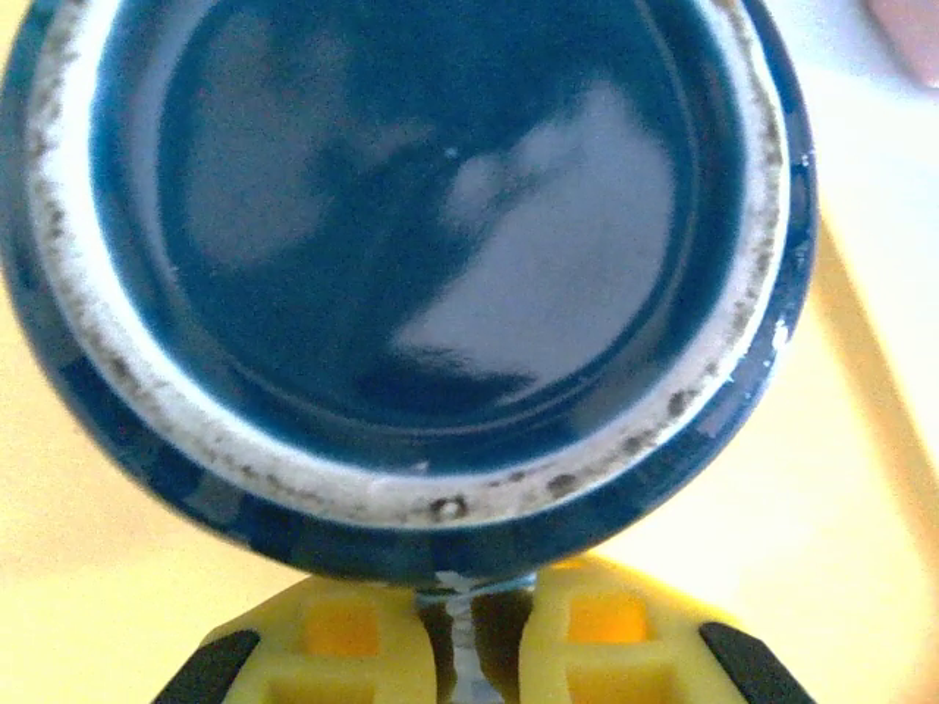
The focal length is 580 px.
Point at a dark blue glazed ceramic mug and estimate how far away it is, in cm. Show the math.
Position in the image: (413, 286)
Opposite edges: (12, 292), (804, 292)
Apparent size = 804 − 12 = 792 px
Real size ≈ 7.3 cm
Distance = focal length × real size ÷ apparent size = 580 × 7.3 ÷ 792 = 5.3 cm
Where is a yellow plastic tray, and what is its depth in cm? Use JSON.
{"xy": [807, 534], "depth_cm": 15.2}
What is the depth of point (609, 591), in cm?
7.0
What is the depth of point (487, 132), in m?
0.061
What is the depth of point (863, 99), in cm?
16.6
